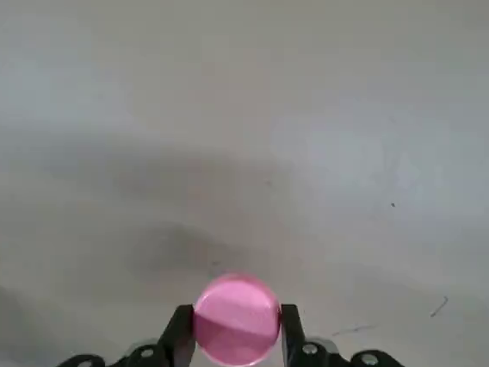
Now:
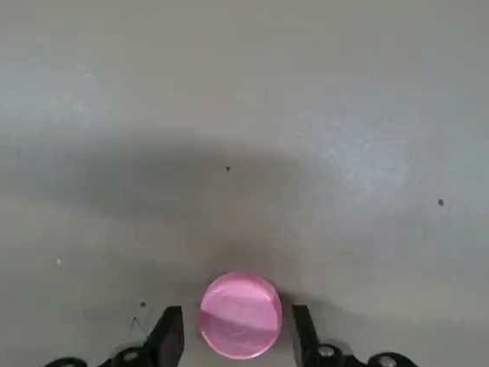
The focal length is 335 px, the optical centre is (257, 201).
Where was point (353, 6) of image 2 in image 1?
[344, 94]
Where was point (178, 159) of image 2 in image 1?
[242, 179]
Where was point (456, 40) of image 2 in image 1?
[402, 114]
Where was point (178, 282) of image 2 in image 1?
[240, 251]
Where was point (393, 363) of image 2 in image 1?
on the gripper
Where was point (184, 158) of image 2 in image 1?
[246, 178]
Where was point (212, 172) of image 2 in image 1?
[262, 187]
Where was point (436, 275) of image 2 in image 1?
[390, 248]
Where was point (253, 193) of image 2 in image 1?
[285, 199]
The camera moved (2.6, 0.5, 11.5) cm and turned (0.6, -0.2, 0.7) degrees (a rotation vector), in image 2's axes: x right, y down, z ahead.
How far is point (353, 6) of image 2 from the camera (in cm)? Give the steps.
Same point in image 1: (344, 94)
Lens distortion: small
Corrected for the turn = (344, 94) rotated by (-0.6, 0.2, -0.7) degrees = (344, 97)
Parallax in y = 97 - 6 = 91 px
Pixels from centre = 97 - 201 = -104 px
Depth = (focal length * move down - pixels from centre * move ahead) / parallax = (335 * 0.5 - (-104) * 11.5) / 91 = (167.5 - (-1196)) / 91 = 1363.5 / 91 = 15.0 cm
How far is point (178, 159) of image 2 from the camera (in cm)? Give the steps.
Same point in image 1: (242, 179)
Lens distortion: small
Corrected for the turn = (242, 179) rotated by (-0.6, 0.2, -0.7) degrees = (243, 183)
Parallax in x = 243 - 178 = 65 px
Pixels from centre = 243 - 257 = -14 px
Depth = (focal length * move right - pixels from centre * move ahead) / parallax = (335 * 2.6 - (-14) * 11.5) / 65 = (871 - (-161)) / 65 = 1032 / 65 = 15.9 cm
